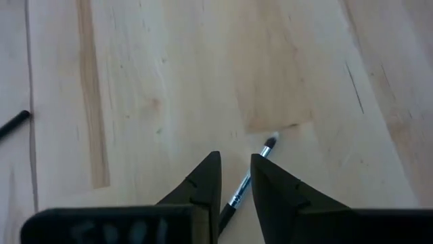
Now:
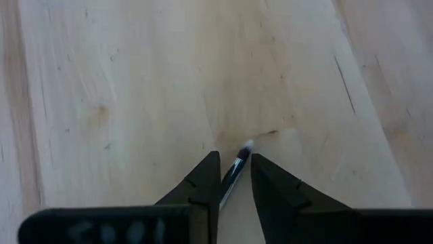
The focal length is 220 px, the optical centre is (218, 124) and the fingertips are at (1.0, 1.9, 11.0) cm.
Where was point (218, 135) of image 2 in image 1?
[248, 127]
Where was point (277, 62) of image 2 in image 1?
[298, 68]
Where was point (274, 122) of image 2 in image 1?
[295, 117]
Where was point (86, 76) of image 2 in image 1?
[143, 73]
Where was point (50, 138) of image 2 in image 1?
[114, 122]
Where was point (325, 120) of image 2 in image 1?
[337, 117]
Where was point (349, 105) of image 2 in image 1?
[358, 107]
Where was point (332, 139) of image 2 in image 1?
[343, 133]
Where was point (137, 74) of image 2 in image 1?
[184, 73]
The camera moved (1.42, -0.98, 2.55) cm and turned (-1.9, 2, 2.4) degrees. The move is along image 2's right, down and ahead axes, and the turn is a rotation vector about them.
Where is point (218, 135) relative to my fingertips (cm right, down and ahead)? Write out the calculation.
Same point in image 1: (248, 127)
Lens distortion: small
With the camera's turn undone = (248, 127) rotated by (1.9, -2, -2.4) degrees = (240, 119)
Parallax in x = 240 − 218 = 22 px
Pixels from centre = 240 − 218 = 22 px
Depth = (focal length × move right − pixels from centre × move ahead) ÷ parallax = (220 × 1.42 − 22 × 2.55) ÷ 22 = (312.4 − 56.1) ÷ 22 = 256.3 ÷ 22 = 11.7 cm
Right of the camera = (x − centre x) × depth ÷ focal length = (218 − 218) × 11.7 ÷ 220 = 0.0 cm
Down from the camera = (y − centre y) × depth ÷ focal length = (135 − 124) × 11.7 ÷ 220 = 0.6 cm
Offset = (right, down, depth) − fingertips = (0.0, 0.6, 11.7) − (1.0, 1.9, 11.0) = (-1.0, -1.3, 0.7) cm
Is that point where the fingertips would close? maybe
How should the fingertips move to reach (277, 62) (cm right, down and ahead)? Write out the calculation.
Same point in image 1: (298, 68)
Lens distortion: small, but there's too little parallax to triangulate reliably
Depth ≈ 12.3 cm
Right of the camera = (x − centre x) × depth ÷ focal length = (277 − 218) × 12.3 ÷ 220 = 3.3 cm
Down from the camera = (y − centre y) × depth ÷ focal length = (62 − 124) × 12.3 ÷ 220 = -3.5 cm
Offset = (right, down, depth) − fingertips = (3.3, -3.5, 12.3) − (1.0, 1.9, 11.0) = (2.3, -5.4, 1.3) cm
Is that point where the fingertips would close? no
